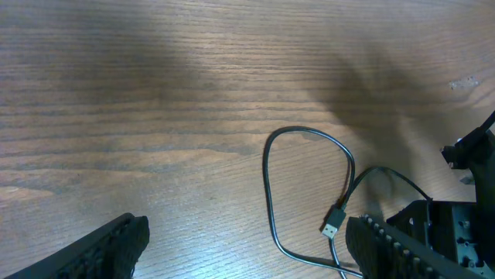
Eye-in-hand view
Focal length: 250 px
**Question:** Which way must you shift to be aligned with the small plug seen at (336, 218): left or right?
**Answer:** Right

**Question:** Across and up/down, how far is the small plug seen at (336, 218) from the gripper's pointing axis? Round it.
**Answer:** 0.10 m right, 0.13 m down

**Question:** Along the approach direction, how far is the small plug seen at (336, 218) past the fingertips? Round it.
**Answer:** Approximately 0.15 m

